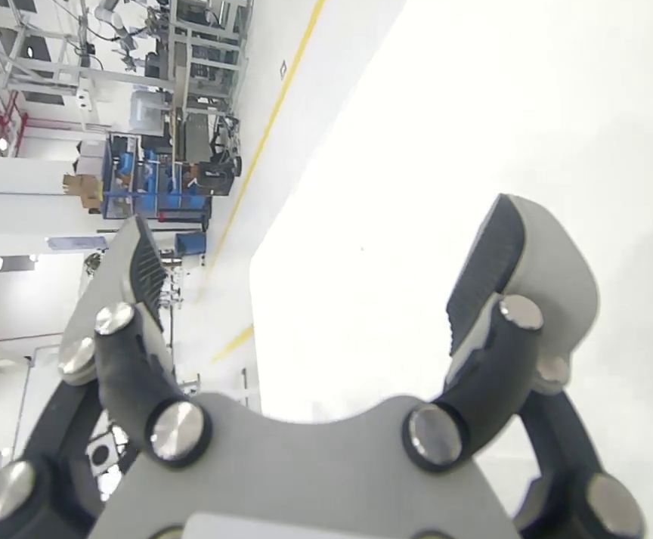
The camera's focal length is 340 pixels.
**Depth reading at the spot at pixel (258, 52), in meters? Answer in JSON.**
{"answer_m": 2.80}

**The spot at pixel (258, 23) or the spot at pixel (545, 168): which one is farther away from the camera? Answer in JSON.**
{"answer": "spot at pixel (258, 23)"}

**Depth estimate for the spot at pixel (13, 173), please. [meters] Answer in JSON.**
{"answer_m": 4.74}

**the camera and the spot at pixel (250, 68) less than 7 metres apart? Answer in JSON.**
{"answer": true}

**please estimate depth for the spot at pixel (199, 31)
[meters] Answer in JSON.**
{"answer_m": 3.06}

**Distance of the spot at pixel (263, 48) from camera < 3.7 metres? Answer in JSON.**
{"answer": true}

